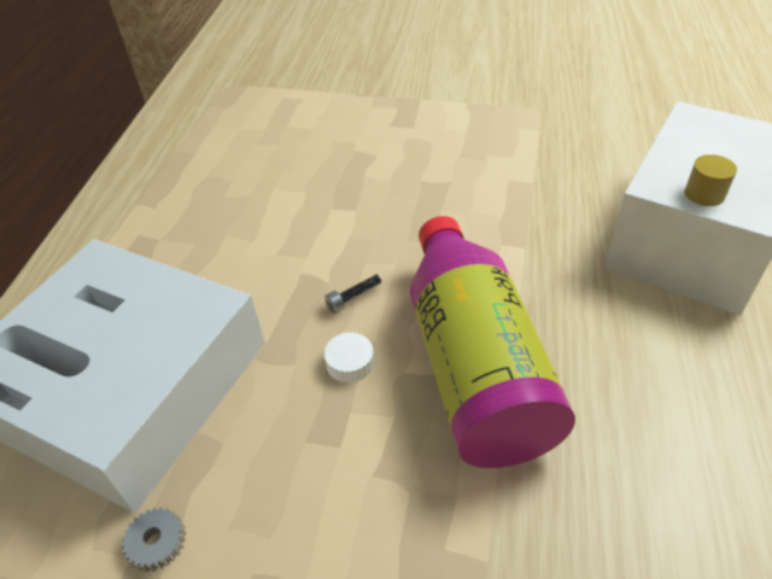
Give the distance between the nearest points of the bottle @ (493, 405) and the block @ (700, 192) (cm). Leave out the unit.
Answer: 8.6
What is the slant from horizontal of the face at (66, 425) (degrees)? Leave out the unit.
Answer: 0
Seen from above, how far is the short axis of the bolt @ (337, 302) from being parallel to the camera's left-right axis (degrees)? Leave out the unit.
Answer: 58
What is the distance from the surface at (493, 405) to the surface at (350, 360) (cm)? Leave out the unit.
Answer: 11.6
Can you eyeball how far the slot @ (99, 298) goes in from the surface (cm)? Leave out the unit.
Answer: 1.7
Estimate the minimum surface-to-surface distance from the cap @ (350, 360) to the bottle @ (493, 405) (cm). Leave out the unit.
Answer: 3.3
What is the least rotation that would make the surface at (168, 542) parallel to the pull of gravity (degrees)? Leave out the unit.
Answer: 90
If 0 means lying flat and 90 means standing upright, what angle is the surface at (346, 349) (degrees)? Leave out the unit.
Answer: 0
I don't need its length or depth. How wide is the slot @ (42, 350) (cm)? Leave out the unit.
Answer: 1.8
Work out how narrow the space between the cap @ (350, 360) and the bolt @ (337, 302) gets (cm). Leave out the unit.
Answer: 2.5
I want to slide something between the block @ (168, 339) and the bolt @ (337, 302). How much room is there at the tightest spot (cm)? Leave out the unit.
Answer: 5.0
